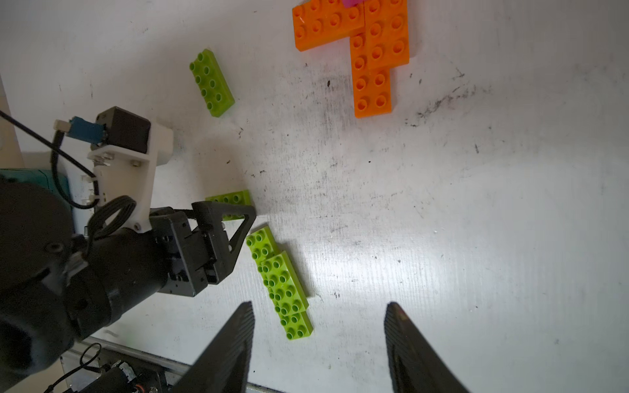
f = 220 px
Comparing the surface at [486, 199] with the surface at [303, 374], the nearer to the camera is the surface at [486, 199].
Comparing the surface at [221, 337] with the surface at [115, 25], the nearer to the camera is the surface at [221, 337].
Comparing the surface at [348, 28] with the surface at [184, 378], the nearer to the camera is the surface at [184, 378].
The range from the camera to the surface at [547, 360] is 7.1in.
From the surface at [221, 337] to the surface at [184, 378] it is 0.6in.
